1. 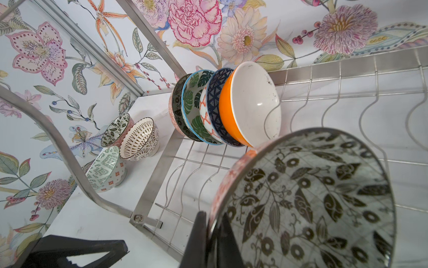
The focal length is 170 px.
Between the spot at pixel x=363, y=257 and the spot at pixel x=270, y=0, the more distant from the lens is the spot at pixel x=270, y=0.
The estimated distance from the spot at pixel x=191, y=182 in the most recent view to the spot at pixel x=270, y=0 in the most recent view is 36 cm.
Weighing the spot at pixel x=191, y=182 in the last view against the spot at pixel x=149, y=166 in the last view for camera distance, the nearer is the spot at pixel x=191, y=182 in the last view.
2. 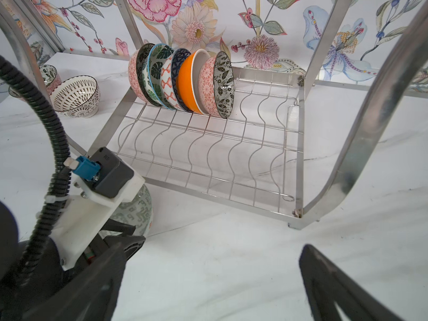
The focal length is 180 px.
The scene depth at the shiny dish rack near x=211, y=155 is 37 cm.
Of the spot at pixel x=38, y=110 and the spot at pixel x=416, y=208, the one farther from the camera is the spot at pixel x=416, y=208.
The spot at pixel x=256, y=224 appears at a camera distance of 31 cm.
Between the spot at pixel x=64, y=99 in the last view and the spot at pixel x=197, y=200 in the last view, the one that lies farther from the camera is the spot at pixel x=64, y=99 in the last view.
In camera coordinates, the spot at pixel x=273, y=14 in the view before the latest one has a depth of 33 cm.
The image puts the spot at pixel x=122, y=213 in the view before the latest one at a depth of 26 cm.
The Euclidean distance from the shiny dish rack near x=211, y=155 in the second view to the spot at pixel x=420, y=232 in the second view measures 36 cm.
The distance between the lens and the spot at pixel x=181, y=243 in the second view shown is 30 cm.
